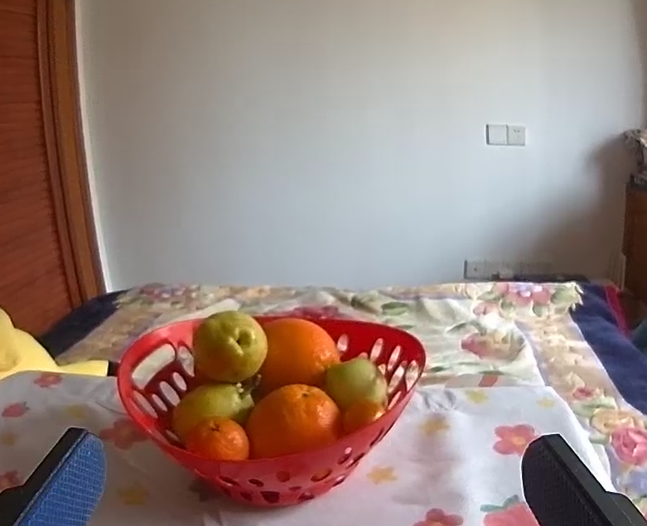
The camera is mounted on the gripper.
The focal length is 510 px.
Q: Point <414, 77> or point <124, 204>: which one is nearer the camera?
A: point <414, 77>
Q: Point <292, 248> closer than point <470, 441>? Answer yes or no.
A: no
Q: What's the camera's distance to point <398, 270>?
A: 2.27 m
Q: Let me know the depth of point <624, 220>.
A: 2.04 m
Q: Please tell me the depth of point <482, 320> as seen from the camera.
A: 1.30 m
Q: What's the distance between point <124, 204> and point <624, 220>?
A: 2.36 m
